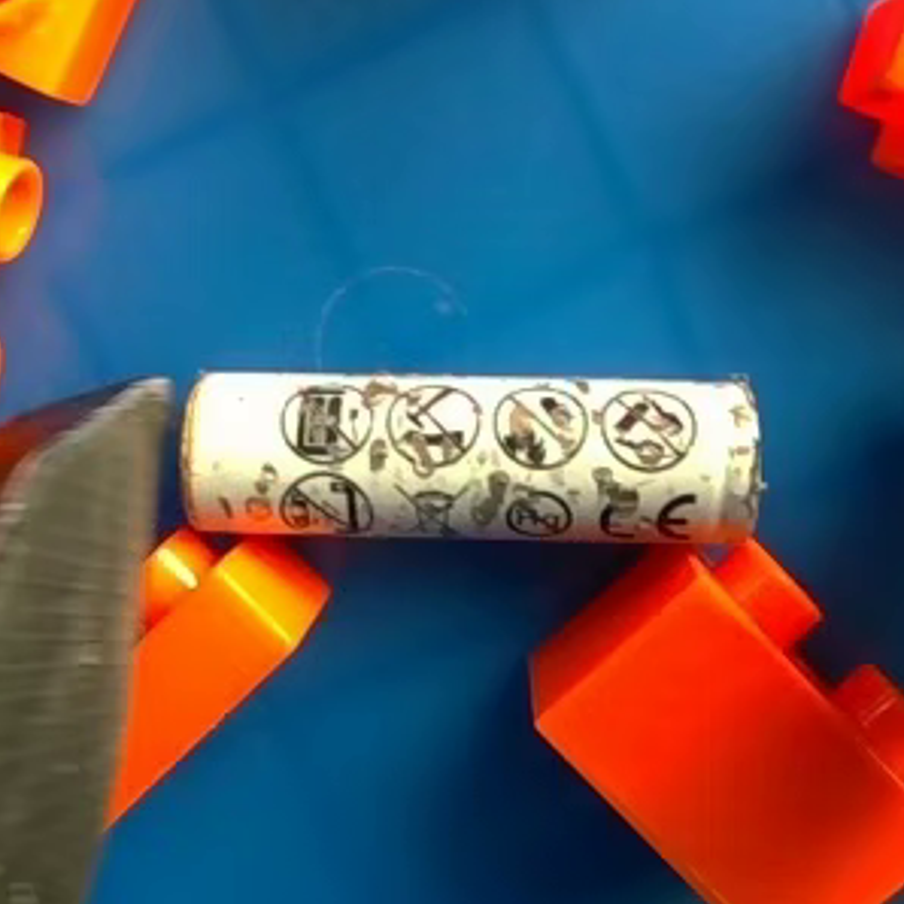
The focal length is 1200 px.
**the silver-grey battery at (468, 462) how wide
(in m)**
Approximately 0.013 metres.

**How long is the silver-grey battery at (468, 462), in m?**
Looks like 0.047 metres.

